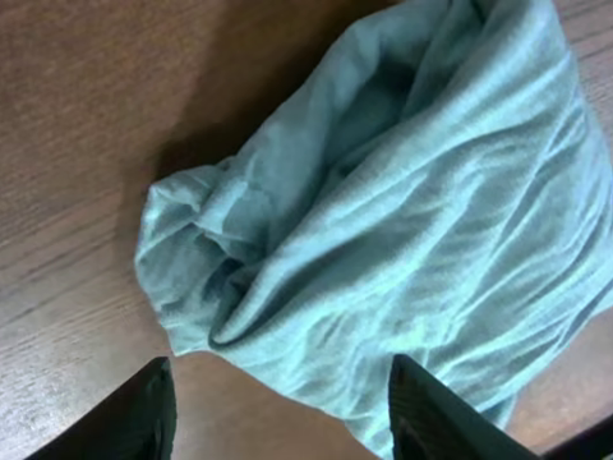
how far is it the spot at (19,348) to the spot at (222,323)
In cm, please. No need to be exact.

9cm

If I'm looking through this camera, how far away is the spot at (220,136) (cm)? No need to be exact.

16cm

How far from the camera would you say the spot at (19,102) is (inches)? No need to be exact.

5in

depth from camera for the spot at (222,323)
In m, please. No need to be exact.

0.15m

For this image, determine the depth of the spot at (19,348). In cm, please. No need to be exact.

17cm

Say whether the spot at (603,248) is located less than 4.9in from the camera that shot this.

No

